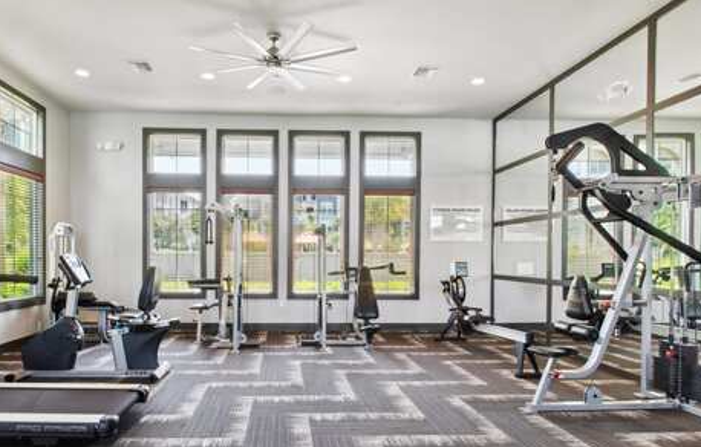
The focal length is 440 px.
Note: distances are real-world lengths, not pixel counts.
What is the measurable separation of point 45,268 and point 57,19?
3.61m

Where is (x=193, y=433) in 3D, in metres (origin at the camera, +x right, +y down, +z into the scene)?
(-1.08, 1.45, 2.83)

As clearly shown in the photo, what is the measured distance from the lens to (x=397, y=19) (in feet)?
14.8

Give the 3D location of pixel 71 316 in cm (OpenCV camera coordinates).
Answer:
(-268, 89, 391)

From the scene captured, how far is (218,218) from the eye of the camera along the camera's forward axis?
23.4 feet

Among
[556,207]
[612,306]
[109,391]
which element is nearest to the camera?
[109,391]

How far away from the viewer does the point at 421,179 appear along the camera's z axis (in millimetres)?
7713

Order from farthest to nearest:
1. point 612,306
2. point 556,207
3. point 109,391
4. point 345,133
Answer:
point 345,133
point 556,207
point 612,306
point 109,391

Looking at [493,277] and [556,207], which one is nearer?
[556,207]

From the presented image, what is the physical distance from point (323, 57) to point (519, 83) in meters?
2.95

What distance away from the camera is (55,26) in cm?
433

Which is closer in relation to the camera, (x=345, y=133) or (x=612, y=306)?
(x=612, y=306)

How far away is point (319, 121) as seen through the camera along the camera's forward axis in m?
7.49

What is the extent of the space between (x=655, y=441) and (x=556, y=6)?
3.70m

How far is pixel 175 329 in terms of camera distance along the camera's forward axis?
692cm

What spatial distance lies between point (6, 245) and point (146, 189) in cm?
223

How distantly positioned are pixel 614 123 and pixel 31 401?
6.11 meters

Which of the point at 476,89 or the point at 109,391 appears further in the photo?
the point at 476,89

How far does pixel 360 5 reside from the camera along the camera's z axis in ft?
13.9

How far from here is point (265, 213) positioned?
286 inches

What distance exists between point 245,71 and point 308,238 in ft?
9.34

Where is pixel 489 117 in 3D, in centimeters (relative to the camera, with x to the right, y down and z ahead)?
(225, -174, 787)

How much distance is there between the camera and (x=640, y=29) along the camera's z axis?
16.1 feet
